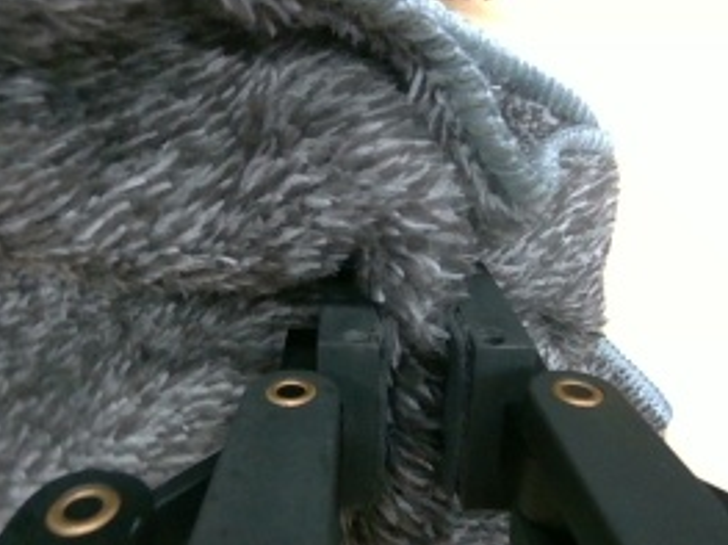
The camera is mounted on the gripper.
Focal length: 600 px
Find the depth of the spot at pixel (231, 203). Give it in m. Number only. 0.089
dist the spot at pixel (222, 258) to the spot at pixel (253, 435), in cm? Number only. 3.4
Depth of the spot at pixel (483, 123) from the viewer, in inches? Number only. 3.5
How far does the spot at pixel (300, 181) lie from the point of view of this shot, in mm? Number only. 88
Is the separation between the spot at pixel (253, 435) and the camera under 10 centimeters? Yes
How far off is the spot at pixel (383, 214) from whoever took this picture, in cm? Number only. 8.9
